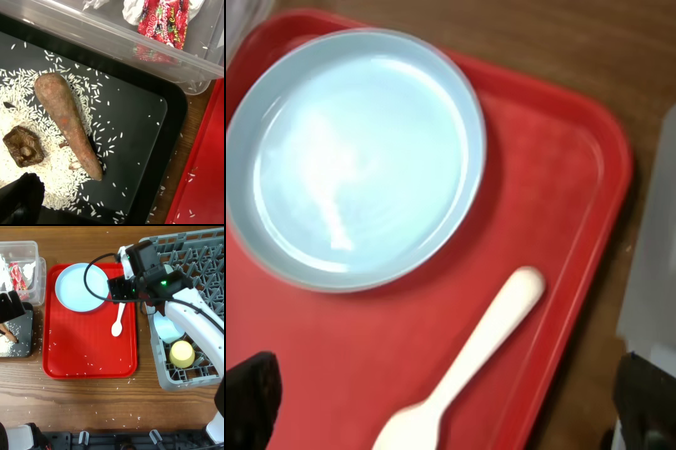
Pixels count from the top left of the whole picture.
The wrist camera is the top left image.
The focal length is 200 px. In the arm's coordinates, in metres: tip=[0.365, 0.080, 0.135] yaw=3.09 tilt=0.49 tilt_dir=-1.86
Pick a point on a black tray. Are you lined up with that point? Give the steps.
Black tray: at (145, 118)
Going straight down, the gripper lands at: (123, 143)
Error right in the picture ≈ 0.026 m
Error up in the picture ≈ 0.029 m
Picture right, in the arm's axes = (cos(yaw), sin(yaw)) = (cos(3.09), sin(3.09)) = (-0.999, 0.052)
Picture up, in the arm's axes = (-sin(yaw), cos(yaw)) = (-0.052, -0.999)
Move = error right × picture right + error up × picture up = 0.026 × (-0.999, 0.052) + 0.029 × (-0.052, -0.999) = (-0.027, -0.028) m
New position = tip + move = (0.365, 0.080) + (-0.027, -0.028) = (0.338, 0.052) m
Distance to move = √((-0.027)² + (-0.028)²) = 0.039 m
Lined up (within 0.02 m)? 0.039 ≥ 0.02, so no
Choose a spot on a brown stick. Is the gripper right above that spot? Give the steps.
Brown stick: at (68, 124)
Going straight down, the gripper lands at: (123, 143)
Error right in the picture ≈ -0.058 m
Error up in the picture ≈ 0.023 m
Picture right, in the arm's axes = (cos(yaw), sin(yaw)) = (cos(3.09), sin(3.09)) = (-0.999, 0.052)
Picture up, in the arm's axes = (-sin(yaw), cos(yaw)) = (-0.052, -0.999)
Move = error right × picture right + error up × picture up = -0.058 × (-0.999, 0.052) + 0.023 × (-0.052, -0.999) = (0.057, -0.026) m
New position = tip + move = (0.365, 0.080) + (0.057, -0.026) = (0.422, 0.054) m
Distance to move = √(0.057² + (-0.026)²) = 0.063 m
Lined up (within 0.02 m)? 0.063 ≥ 0.02, so no
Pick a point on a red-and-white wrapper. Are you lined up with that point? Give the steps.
Red-and-white wrapper: at (165, 22)
Going straight down, the gripper lands at: (123, 143)
Error right in the picture ≈ 0.041 m
Error up in the picture ≈ 0.132 m
Picture right, in the arm's axes = (cos(yaw), sin(yaw)) = (cos(3.09), sin(3.09)) = (-0.999, 0.052)
Picture up, in the arm's axes = (-sin(yaw), cos(yaw)) = (-0.052, -0.999)
Move = error right × picture right + error up × picture up = 0.041 × (-0.999, 0.052) + 0.132 × (-0.052, -0.999) = (-0.048, -0.130) m
New position = tip + move = (0.365, 0.080) + (-0.048, -0.130) = (0.317, -0.050) m
Distance to move = √((-0.048)² + (-0.130)²) = 0.139 m
Lined up (within 0.02 m)? 0.139 ≥ 0.02, so no
